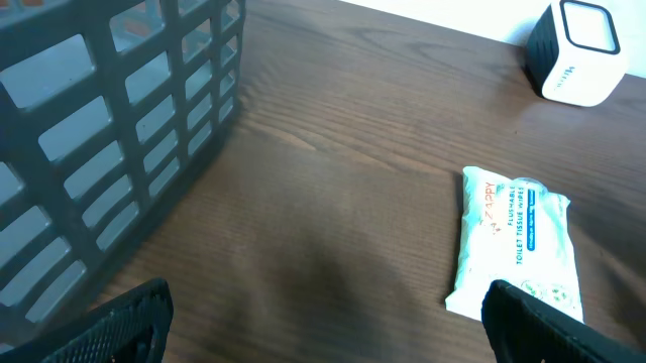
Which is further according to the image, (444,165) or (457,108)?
(457,108)

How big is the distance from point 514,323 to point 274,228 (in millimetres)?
179

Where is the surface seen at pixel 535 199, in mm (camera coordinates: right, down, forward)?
(153, 12, 237)

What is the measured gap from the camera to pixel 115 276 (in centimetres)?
19.7

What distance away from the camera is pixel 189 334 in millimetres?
186

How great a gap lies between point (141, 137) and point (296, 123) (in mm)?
168

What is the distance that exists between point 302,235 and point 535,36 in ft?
1.47

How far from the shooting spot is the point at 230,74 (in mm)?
230

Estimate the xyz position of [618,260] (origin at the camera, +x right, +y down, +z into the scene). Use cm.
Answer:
(24.4, 6.5, 27.0)

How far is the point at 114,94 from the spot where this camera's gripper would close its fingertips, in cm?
10.5

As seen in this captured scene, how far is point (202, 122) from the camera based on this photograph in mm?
207

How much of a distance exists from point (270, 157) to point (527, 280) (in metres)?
0.21

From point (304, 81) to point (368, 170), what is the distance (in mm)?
138

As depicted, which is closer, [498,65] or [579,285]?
[579,285]

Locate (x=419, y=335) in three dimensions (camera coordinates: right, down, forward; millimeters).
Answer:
(59, 97, 206)

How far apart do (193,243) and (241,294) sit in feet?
0.16

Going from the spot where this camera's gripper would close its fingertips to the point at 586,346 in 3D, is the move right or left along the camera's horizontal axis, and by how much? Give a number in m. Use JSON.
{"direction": "right", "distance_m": 0.048}

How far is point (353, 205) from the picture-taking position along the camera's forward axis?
0.863 feet

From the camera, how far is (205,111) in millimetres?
207

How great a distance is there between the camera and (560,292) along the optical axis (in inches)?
8.02

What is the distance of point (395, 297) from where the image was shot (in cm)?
21.9

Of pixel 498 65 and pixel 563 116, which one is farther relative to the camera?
pixel 498 65

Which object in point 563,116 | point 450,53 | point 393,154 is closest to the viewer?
point 393,154

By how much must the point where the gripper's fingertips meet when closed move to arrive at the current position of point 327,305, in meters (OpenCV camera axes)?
(0.002, 0.045, 0.113)

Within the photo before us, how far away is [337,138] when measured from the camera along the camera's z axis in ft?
1.02

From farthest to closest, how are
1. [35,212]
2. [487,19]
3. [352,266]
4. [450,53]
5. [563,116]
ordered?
[487,19] > [450,53] > [563,116] > [352,266] > [35,212]

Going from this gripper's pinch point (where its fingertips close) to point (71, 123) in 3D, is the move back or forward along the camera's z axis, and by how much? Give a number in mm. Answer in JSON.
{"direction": "forward", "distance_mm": 20}
